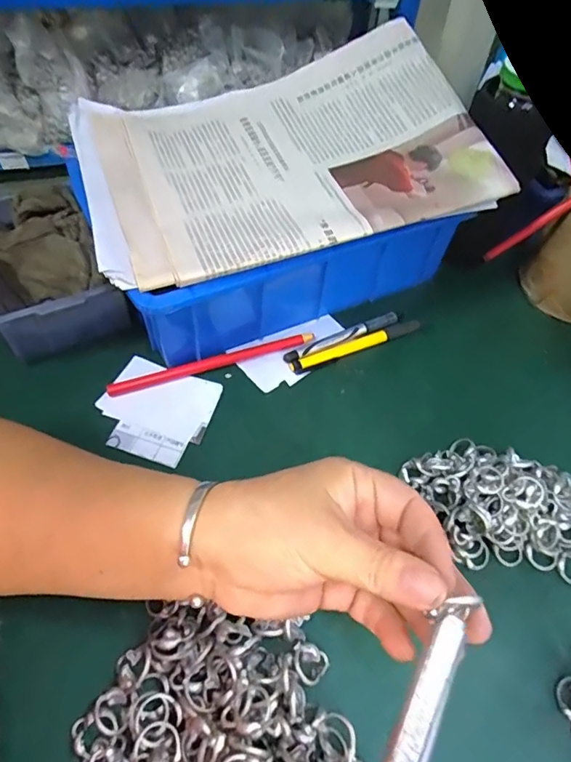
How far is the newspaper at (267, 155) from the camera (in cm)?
36.8
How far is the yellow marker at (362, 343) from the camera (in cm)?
39.7
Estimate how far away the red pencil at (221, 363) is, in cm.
38.1
